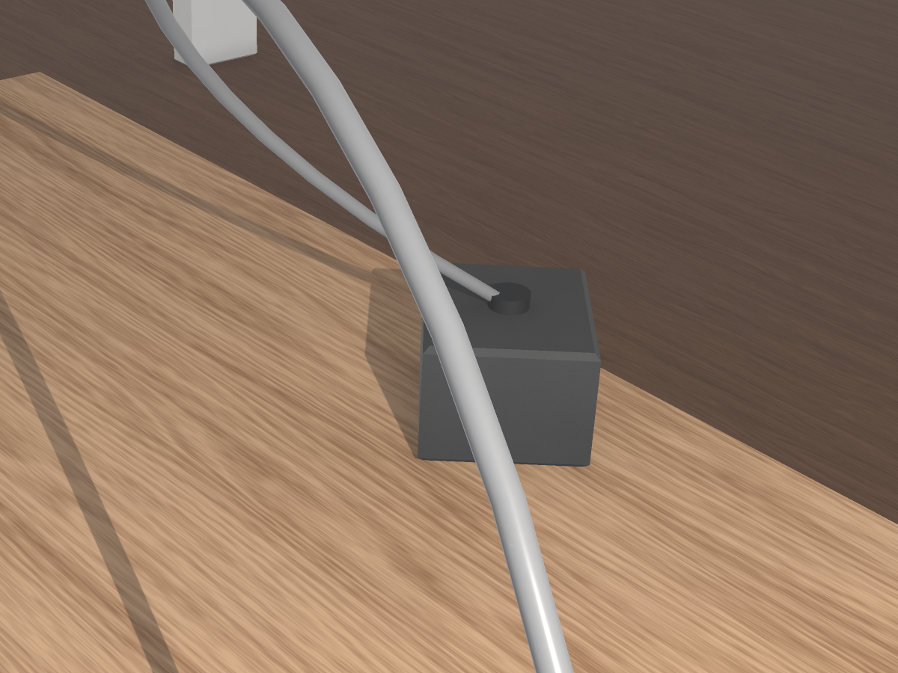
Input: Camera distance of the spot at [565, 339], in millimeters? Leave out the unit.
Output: 513
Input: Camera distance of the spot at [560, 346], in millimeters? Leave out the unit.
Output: 509
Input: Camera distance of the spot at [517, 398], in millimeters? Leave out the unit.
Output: 512
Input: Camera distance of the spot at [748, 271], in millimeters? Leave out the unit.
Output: 2407
